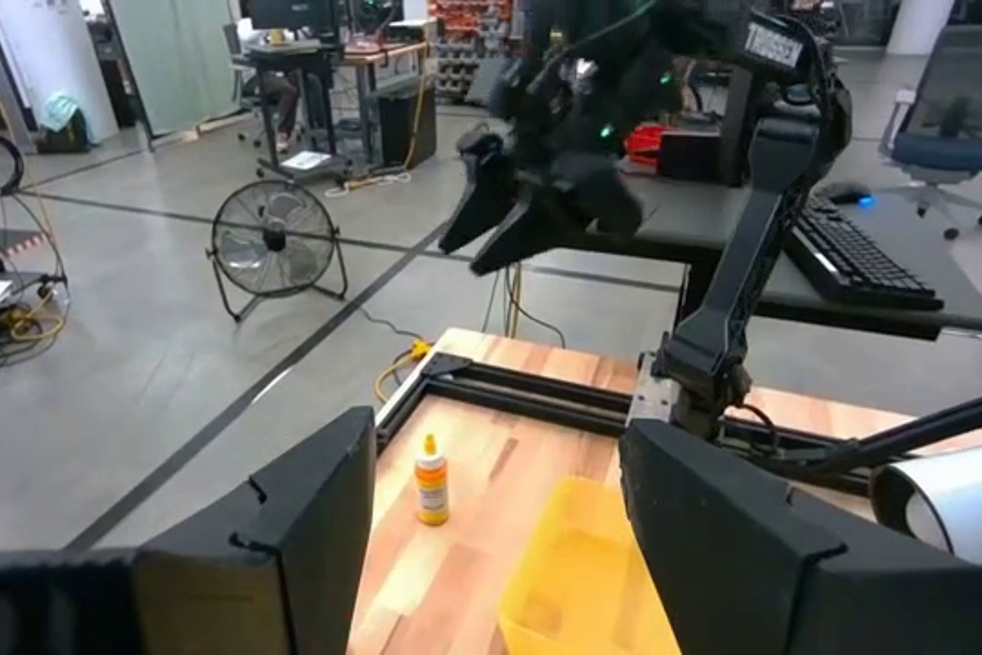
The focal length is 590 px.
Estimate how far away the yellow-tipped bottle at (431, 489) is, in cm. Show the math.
Real size ≈ 10.0 cm
Edges: (429, 433), (433, 524)
Size in the image = √((433 − 429)² + (524 − 433)²) = 91 px
Distance from the camera = focal length × real size / size in the image = 590 × 10.0 / 91 = 64.8 cm
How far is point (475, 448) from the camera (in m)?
0.752
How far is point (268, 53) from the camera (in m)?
3.780
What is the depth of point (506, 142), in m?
0.435
